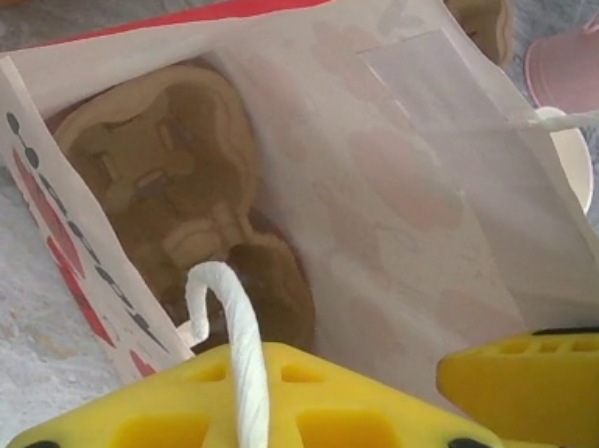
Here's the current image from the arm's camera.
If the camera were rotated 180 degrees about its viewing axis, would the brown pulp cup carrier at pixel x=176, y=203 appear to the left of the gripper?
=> no
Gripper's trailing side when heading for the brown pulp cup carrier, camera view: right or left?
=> right
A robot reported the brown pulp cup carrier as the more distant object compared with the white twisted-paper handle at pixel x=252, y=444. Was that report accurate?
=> yes
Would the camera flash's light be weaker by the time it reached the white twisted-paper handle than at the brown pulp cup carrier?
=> no
